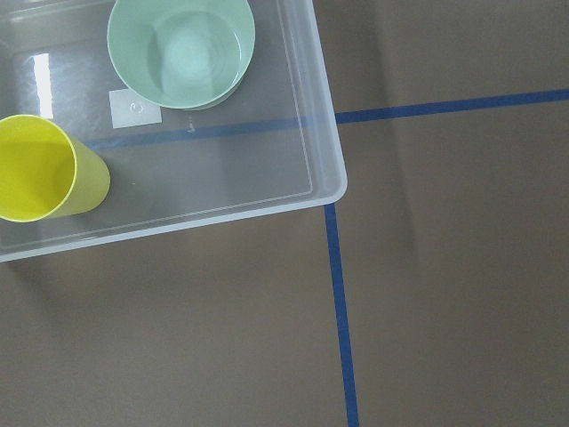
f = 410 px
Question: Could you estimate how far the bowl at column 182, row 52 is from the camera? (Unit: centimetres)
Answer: 37.7 cm

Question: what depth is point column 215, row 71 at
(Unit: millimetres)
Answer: 376 mm

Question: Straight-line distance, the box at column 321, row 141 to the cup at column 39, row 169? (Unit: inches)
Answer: 9.4 in

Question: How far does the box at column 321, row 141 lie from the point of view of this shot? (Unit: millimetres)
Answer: 321 mm

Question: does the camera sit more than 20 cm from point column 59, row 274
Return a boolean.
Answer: True

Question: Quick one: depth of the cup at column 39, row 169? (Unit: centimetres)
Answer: 35.1 cm

